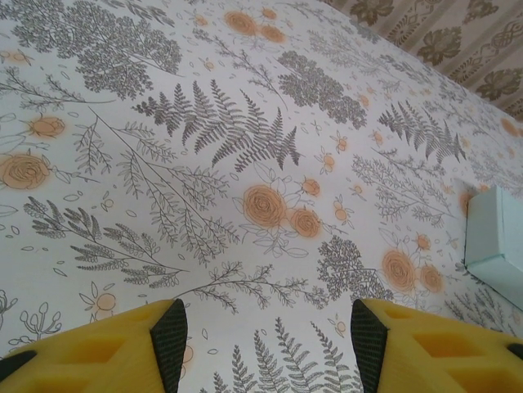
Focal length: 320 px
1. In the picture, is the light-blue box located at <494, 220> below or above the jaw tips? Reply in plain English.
The light-blue box located at <494, 220> appears above the jaw tips in the picture.
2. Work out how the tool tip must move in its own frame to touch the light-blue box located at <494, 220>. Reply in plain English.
The fingertips will meet the light-blue box located at <494, 220> after a gripper-frame move of 0.248 m right, 0.101 m down and 0.228 m forward.
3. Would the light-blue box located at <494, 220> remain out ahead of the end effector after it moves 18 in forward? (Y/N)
N
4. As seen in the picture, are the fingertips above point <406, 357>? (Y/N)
Y.
